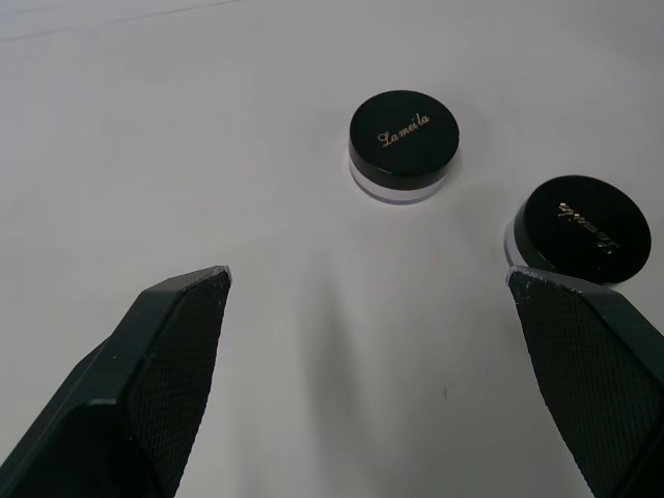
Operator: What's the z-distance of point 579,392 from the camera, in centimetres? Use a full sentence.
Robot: The depth of point 579,392 is 7.4 centimetres.
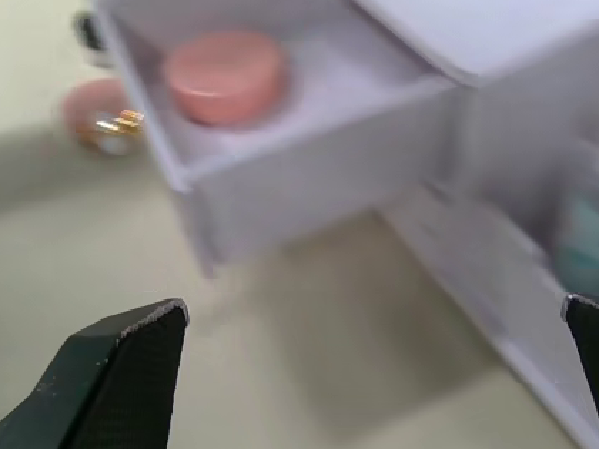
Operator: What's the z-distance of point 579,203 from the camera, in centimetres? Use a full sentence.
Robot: The depth of point 579,203 is 20.1 centimetres.
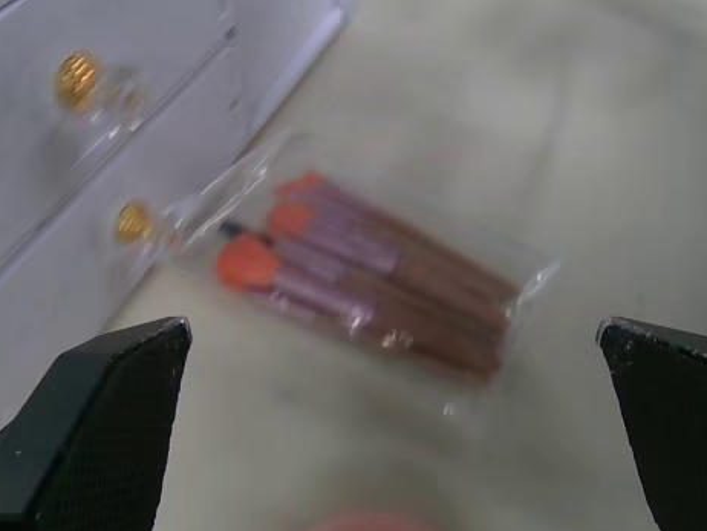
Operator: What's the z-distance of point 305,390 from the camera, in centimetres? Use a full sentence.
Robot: The depth of point 305,390 is 20.1 centimetres.
